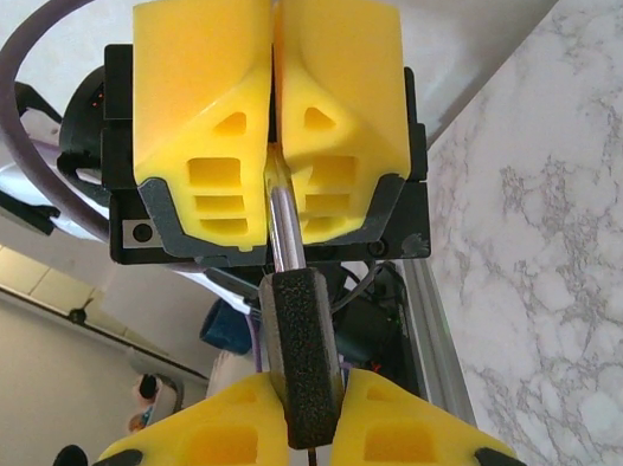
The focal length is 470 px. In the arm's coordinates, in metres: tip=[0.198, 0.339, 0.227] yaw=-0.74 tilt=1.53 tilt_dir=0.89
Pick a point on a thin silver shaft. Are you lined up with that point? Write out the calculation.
Thin silver shaft: at (282, 222)
Spot straight below the gripper: below the image
Offset right in the image: about 0.026 m
Offset up in the image: about 0.010 m
Image right, in the arm's axes = (cos(yaw), sin(yaw)) = (cos(-0.74), sin(-0.74)) = (0.738, -0.674)
Image up, in the arm's axes = (-sin(yaw), cos(yaw)) = (0.674, 0.738)
Move = offset right * image right + offset up * image up = 0.026 * (0.738, -0.674) + 0.010 * (0.674, 0.738) = (0.026, -0.010) m
New position = tip + move = (0.198, 0.339) + (0.026, -0.010) = (0.224, 0.329) m
Length of the move = sqrt(0.026^2 + (-0.010)^2) = 0.028 m
Lined up (within 0.02 m)? 0.028 >= 0.02, so no
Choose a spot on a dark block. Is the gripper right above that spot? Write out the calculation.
Dark block: at (302, 347)
Spot straight below the gripper: below the image
Offset right in the image: about 0.017 m
Offset up in the image: about -0.009 m (measured parallel to the ground, though from here the point appears above the landing spot)
Image right, in the arm's axes = (cos(yaw), sin(yaw)) = (cos(-0.74), sin(-0.74)) = (0.738, -0.674)
Image up, in the arm's axes = (-sin(yaw), cos(yaw)) = (0.674, 0.738)
Move = offset right * image right + offset up * image up = 0.017 * (0.738, -0.674) + (-0.009) * (0.674, 0.738) = (0.006, -0.018) m
New position = tip + move = (0.198, 0.339) + (0.006, -0.018) = (0.204, 0.321) m
Length of the move = sqrt(0.006^2 + (-0.018)^2) = 0.019 m
Lined up (within 0.02 m)? 0.019 < 0.02, so yes
